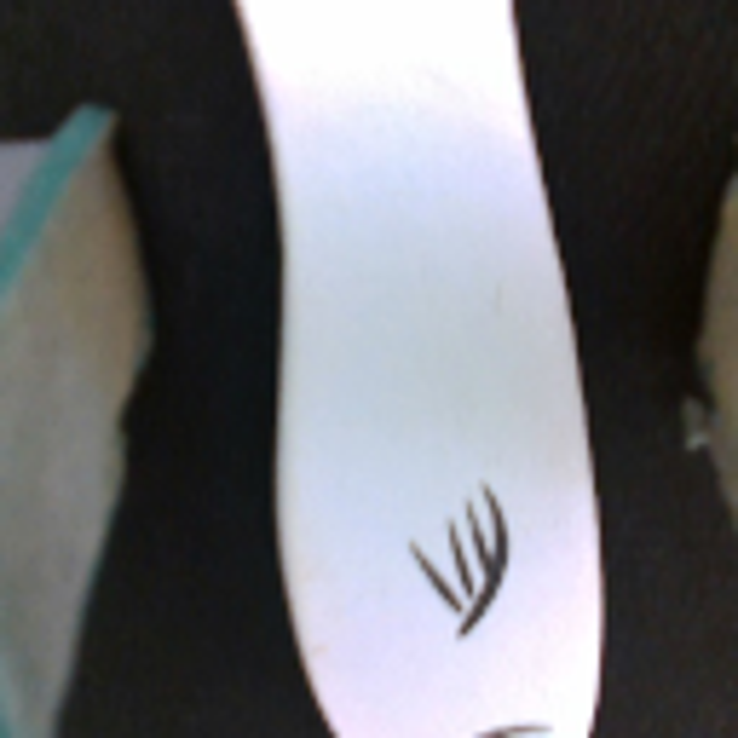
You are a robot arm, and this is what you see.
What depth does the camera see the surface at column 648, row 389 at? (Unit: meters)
Estimated at 0.071 m.
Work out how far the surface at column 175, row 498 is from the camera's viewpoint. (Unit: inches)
About 3.0 in from the camera.
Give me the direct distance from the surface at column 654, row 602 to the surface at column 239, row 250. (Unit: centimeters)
It's about 5.7 cm.
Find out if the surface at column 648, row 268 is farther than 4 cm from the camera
yes
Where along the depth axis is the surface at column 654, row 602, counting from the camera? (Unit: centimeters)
Depth: 8.4 cm.
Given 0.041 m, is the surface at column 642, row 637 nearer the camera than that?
no
